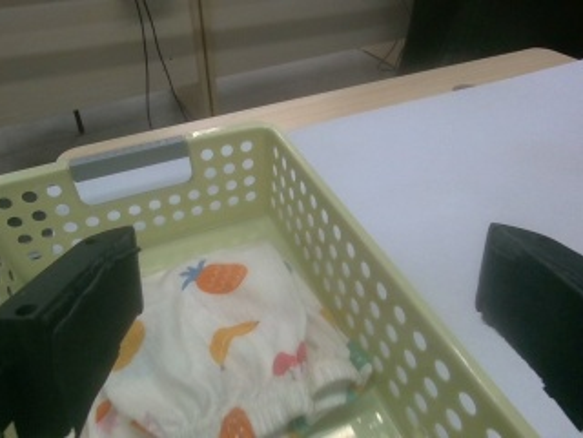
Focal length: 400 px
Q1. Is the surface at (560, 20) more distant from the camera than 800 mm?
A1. yes

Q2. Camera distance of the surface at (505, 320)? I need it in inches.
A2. 3.5

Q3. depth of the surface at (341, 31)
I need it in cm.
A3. 162.1

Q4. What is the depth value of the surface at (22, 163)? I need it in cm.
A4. 142.5

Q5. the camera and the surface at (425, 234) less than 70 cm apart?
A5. yes

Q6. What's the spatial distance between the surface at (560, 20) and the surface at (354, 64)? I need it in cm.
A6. 111.0

